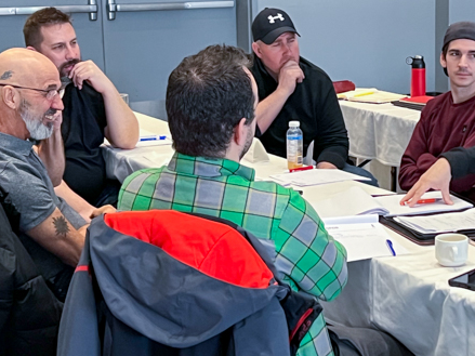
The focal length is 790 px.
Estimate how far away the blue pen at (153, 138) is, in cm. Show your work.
Opposite edges: (139, 138), (167, 137)
Real span parallel to the image plane ≈ 12.0 cm
Span in the image = √((167 − 139)² + (138 − 137)²) = 28 px
Distance from the camera = focal length × real span ÷ span in the image = 790 × 12.0 ÷ 28 = 338.6 cm
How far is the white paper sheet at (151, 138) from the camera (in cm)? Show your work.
Opposite edges: (137, 142), (171, 142)
Real span parallel to the image plane ≈ 14.5 cm
Span in the image = 171 − 137 = 34 px
Distance from the camera = focal length × real span ÷ span in the image = 790 × 14.5 ÷ 34 = 336.9 cm
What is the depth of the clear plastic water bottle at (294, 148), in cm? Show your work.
Opposite edges: (294, 120), (294, 168)
Real span parallel to the image plane ≈ 16.6 cm
Span in the image = 168 − 120 = 48 px
Distance from the camera = focal length × real span ÷ span in the image = 790 × 16.6 ÷ 48 = 273.2 cm
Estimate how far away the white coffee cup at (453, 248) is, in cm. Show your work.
Opposite edges: (434, 250), (468, 250)
Real span parallel to the image plane ≈ 7.3 cm
Span in the image = 468 − 434 = 34 px
Distance from the camera = focal length × real span ÷ span in the image = 790 × 7.3 ÷ 34 = 169.6 cm
